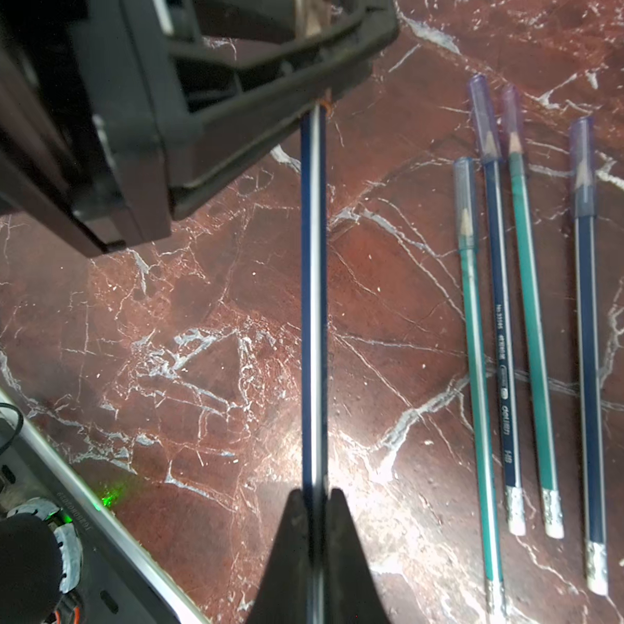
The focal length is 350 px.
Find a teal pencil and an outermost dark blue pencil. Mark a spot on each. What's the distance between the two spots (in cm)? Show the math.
Teal pencil: at (511, 96), depth ≈ 18.5 cm
Outermost dark blue pencil: at (483, 115), depth ≈ 18.6 cm
Difference in the image plane ≈ 1.7 cm
Depth difference = 18.6 − 18.5 = 0.1 cm
Distance = √(difference in the image plane² + depth difference²) = √(1.7² + 0.1²) = 1.7 cm
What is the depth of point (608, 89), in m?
0.175
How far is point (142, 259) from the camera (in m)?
0.246
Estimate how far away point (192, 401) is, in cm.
22.2
